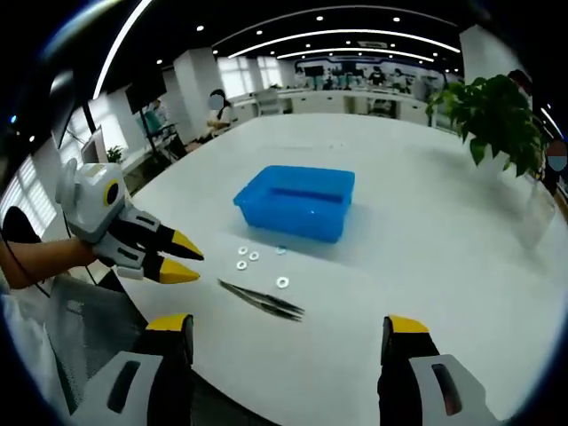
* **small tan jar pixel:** Not found
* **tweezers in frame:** Yes
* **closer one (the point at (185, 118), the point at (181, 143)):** The point at (181, 143)
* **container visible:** Yes
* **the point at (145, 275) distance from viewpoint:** 6.1 inches
